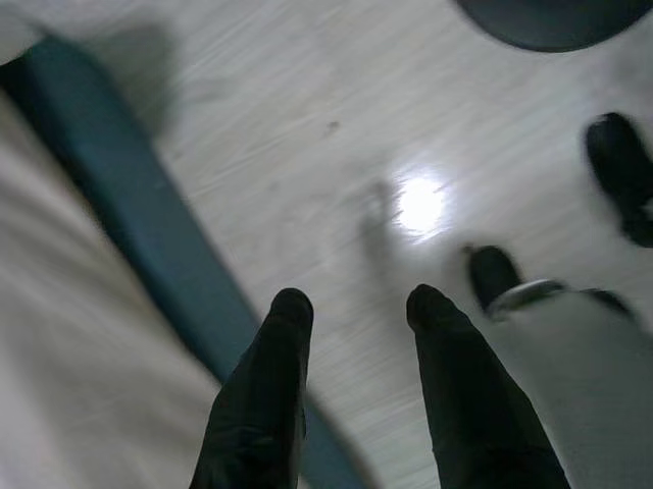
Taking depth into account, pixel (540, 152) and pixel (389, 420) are 0.489 meters apart.
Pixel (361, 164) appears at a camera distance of 0.652 meters.
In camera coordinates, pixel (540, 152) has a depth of 0.594 meters.
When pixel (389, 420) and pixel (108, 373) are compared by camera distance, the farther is pixel (389, 420).
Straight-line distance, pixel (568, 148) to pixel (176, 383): 0.588 meters.
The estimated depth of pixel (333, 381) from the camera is 0.720 meters.
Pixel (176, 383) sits 0.410 meters from the camera.
